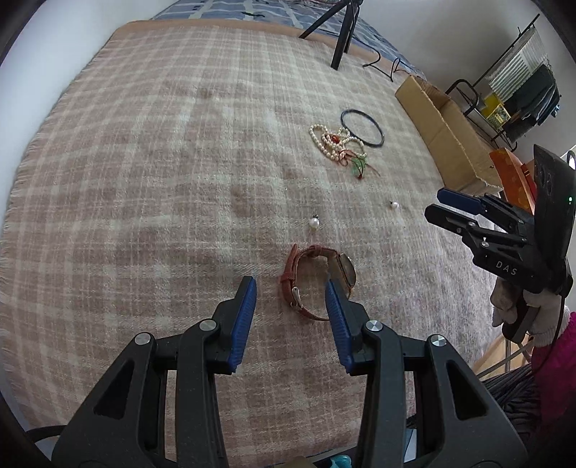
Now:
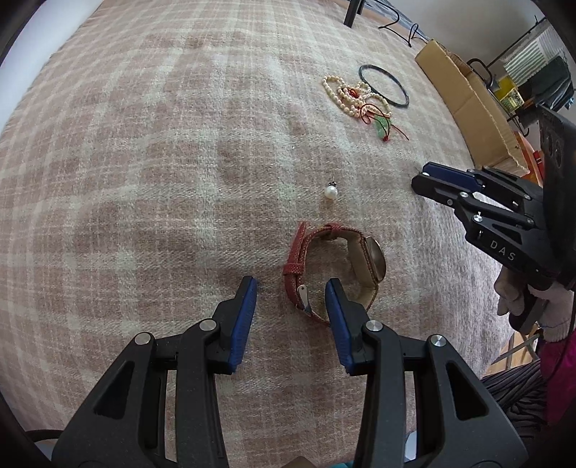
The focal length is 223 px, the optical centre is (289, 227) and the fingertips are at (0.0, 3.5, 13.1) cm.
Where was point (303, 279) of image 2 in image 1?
[295, 286]
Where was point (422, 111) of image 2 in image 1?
[396, 147]
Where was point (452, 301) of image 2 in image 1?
[422, 306]
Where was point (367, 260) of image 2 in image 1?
[342, 272]
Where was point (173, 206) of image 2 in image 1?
[199, 232]
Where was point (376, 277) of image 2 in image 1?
[349, 285]
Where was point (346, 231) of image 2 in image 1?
[326, 250]
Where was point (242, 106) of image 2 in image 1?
[247, 155]
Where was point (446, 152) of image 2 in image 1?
[417, 181]
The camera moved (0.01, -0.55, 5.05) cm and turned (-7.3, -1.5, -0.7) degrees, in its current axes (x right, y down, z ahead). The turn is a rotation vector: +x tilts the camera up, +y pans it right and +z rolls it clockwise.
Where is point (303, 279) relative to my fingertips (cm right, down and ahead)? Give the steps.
Same point in image 1: (295, 286)
Lens distortion: small
With the camera's turn undone = (295, 286) rotated by (7.3, 1.5, 0.7) degrees = (300, 257)
Parallax in y = 257 - 279 = -22 px
Pixels from centre = 257 - 227 = 30 px
Depth = (focal length × move down - pixels from centre × move ahead) / parallax = (223 × (-0.55) - 30 × 5.05) / (-22) = (-122.65 - 151.5) / (-22) = -274.15 / (-22) = 12.5 cm
Right of the camera = (x - centre x) × depth / focal length = (303 - 289) × 12.5 / 223 = 0.8 cm
Down from the camera = (y - centre y) × depth / focal length = (279 - 227) × 12.5 / 223 = 2.9 cm
From the fingertips = (right, down, depth) - fingertips = (0.8, 2.9, 12.5) - (0.0, 3.5, 13.1) = (0.8, -0.6, -0.6) cm
Is that point where the fingertips would close? yes
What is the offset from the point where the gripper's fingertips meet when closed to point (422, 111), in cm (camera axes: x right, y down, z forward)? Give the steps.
Same point in image 1: (396, 147)
Lens distortion: too large to triangulate
Depth ≈ 21.1 cm
Right of the camera ≈ 16.5 cm
Down from the camera ≈ -14.4 cm
From the fingertips = (right, down, depth) - fingertips = (16.5, -14.4, 21.1) - (0.0, 3.5, 13.1) = (16.5, -17.9, 8.0) cm
Is that point where the fingertips would close? no
